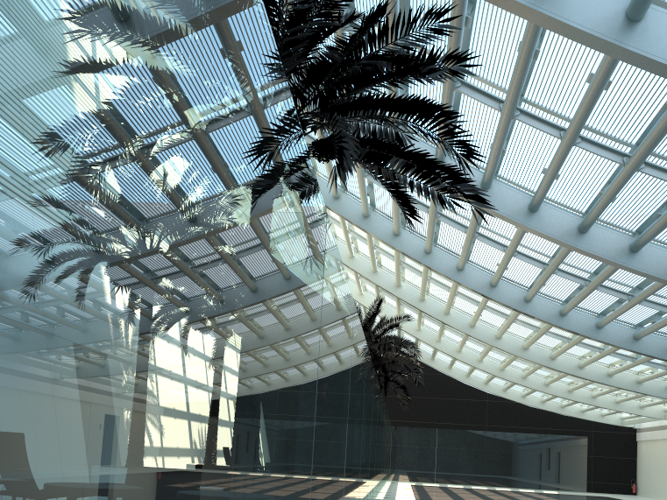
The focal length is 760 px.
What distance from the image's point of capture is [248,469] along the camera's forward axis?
2.70 metres

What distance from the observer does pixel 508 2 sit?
8568 mm

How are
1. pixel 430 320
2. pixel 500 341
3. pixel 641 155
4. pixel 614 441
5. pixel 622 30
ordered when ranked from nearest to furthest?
1. pixel 622 30
2. pixel 641 155
3. pixel 500 341
4. pixel 430 320
5. pixel 614 441

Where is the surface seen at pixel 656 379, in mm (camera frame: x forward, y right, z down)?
(24787, 10579, 4235)

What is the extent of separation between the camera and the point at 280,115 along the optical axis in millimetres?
3243

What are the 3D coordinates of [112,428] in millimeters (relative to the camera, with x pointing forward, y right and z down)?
(1433, -425, 341)

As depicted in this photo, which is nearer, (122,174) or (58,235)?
(58,235)

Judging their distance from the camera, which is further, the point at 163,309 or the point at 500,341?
the point at 500,341

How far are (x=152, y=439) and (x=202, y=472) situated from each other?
0.46m

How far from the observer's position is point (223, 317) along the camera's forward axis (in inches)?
91.0

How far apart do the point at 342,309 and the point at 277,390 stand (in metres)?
3.14

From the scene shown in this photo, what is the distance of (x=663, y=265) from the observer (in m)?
13.7

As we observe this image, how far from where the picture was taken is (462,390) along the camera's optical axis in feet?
123

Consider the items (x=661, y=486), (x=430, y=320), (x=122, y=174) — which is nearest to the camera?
(x=122, y=174)

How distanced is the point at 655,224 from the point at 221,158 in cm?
1158

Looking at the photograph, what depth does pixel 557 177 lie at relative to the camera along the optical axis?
12.8 metres

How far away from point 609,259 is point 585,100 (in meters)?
4.57

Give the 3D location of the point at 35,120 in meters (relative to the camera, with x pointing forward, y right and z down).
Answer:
(1.16, -0.44, -0.19)

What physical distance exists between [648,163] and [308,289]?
8.39 m

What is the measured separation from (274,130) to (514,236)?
525 inches

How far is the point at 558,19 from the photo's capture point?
8382mm

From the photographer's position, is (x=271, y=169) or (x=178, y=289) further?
(x=271, y=169)

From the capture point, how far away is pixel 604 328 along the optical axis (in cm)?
1942
